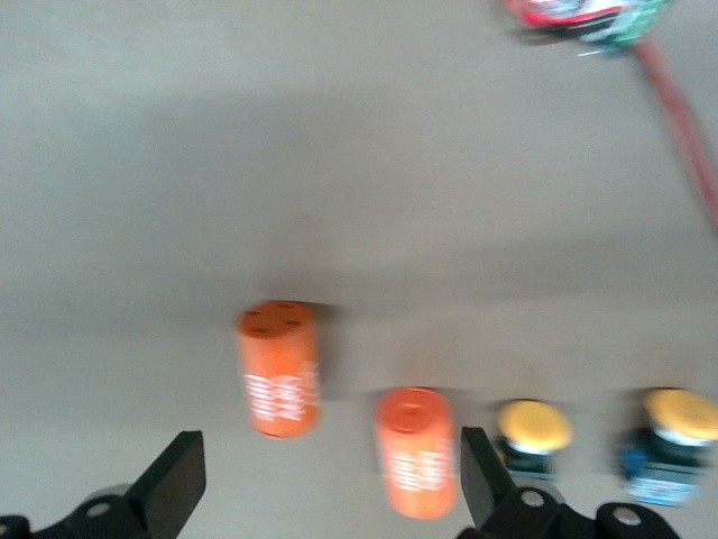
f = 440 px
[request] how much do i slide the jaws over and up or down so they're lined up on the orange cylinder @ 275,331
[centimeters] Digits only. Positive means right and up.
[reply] [-4.1, 2.0]
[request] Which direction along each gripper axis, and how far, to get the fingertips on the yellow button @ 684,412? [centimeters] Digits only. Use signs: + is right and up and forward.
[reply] [21.1, -3.3, 10.2]
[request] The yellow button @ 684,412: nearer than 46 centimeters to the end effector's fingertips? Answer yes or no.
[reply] yes
